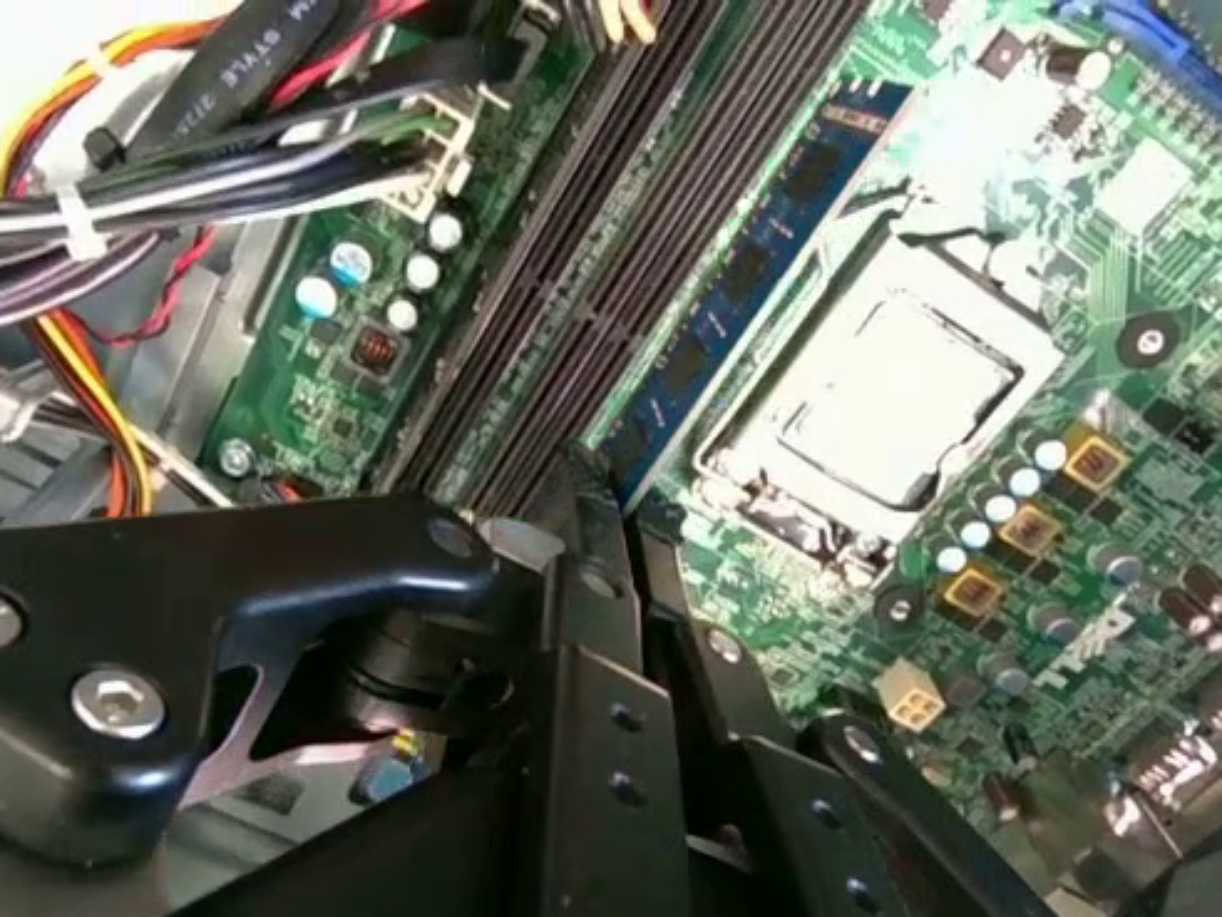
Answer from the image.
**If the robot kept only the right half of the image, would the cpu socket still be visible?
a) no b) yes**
b

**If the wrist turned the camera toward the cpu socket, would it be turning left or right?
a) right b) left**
a

